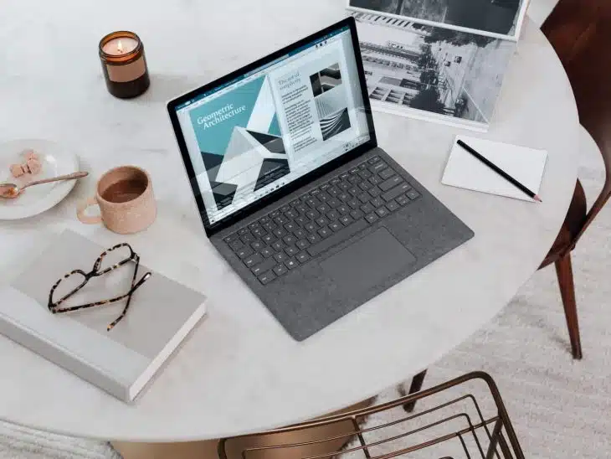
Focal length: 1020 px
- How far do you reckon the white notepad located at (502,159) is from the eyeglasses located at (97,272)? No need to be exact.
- Approximately 2 ft.
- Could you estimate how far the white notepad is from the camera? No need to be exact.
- Approximately 5 ft.
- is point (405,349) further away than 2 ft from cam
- Yep.
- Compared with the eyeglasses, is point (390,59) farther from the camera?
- Yep.
